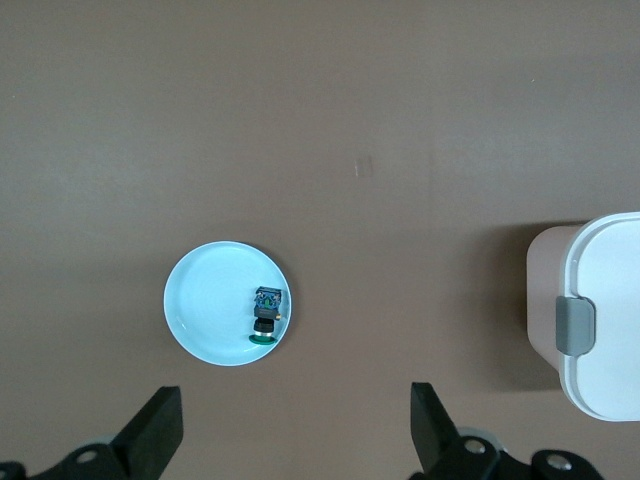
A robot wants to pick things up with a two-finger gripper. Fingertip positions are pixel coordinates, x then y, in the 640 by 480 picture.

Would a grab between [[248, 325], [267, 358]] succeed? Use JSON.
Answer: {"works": true}

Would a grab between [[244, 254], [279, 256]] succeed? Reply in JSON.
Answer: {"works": false, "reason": "slips"}

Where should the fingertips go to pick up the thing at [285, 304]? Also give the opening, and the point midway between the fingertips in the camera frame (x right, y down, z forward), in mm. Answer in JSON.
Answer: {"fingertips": [[248, 320], [279, 349]], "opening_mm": 64, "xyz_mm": [-88, 134, 572]}

